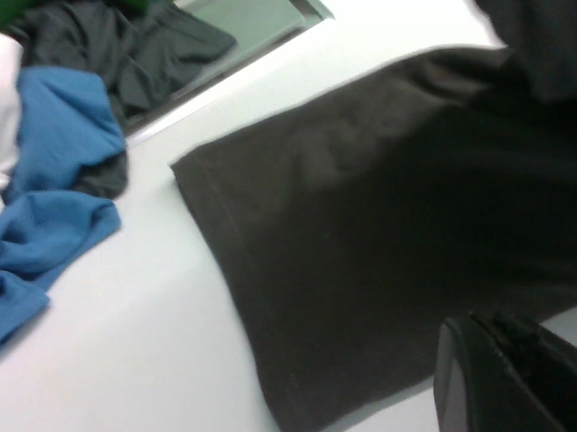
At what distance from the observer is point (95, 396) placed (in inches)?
14.76

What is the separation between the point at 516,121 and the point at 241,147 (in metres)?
0.21

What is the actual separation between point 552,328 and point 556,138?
0.459 feet

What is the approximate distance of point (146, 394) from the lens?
37.0 cm

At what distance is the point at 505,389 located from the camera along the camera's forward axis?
0.09 meters

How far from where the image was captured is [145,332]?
0.39 meters

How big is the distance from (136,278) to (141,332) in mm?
42

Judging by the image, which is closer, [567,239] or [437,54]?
[567,239]

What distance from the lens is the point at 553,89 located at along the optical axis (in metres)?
0.36

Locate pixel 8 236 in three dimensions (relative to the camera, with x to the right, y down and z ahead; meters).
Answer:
(-0.210, 0.015, 0.404)

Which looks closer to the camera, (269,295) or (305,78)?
(269,295)

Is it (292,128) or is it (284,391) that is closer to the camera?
(284,391)

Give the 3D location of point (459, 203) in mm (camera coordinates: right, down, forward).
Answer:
(123, -9, 393)

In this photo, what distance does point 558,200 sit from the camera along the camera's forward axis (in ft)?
1.25

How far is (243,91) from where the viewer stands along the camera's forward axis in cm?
47.5

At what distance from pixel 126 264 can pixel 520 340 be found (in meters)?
0.36

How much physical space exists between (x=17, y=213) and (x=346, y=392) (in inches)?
10.68

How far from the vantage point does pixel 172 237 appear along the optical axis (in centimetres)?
42.1

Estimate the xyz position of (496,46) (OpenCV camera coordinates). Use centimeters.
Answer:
(17.1, -14.0, 45.4)

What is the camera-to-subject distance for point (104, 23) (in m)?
0.47

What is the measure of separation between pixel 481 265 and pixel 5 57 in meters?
0.38
